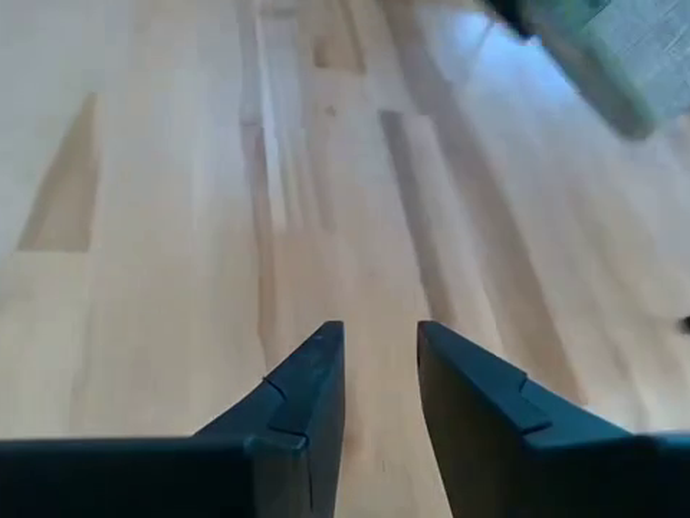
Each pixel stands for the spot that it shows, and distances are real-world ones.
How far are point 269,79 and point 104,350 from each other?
8.74 inches

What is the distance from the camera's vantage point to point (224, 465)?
35 millimetres

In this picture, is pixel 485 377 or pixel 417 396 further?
pixel 417 396

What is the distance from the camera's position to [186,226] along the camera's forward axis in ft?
0.843

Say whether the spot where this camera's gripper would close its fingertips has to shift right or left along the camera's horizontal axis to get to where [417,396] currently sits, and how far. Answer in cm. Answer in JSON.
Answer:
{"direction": "right", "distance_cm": 2.7}

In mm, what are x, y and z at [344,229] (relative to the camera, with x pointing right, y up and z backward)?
(0, 18, -286)

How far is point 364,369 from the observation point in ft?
0.795

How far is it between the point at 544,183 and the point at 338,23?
0.220 m

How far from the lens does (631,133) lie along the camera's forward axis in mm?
159

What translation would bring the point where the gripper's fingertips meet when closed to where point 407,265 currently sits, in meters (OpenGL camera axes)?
(0.028, 0.015, -0.177)

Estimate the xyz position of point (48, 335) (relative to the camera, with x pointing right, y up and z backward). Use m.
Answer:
(-0.133, -0.035, -0.208)

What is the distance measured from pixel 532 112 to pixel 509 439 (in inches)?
16.14

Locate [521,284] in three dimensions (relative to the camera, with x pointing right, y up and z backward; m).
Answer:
(0.114, -0.016, -0.303)

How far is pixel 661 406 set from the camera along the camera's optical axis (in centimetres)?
28.4

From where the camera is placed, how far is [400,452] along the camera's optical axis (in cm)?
22.5

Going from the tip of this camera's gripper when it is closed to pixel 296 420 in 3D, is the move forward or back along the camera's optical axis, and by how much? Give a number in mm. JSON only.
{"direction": "back", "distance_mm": 47}

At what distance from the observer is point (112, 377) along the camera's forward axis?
207 millimetres

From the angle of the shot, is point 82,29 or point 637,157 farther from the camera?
point 637,157

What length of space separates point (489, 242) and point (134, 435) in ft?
0.777

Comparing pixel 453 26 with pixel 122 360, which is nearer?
pixel 122 360

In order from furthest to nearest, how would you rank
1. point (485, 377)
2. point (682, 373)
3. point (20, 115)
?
point (682, 373)
point (20, 115)
point (485, 377)

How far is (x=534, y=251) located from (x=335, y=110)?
0.568 feet

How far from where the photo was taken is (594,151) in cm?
40.6

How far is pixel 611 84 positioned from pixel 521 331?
0.168 metres

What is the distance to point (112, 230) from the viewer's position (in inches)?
9.59

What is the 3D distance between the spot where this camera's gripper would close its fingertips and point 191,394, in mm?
137

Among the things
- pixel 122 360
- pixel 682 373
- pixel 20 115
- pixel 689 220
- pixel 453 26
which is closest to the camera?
pixel 122 360
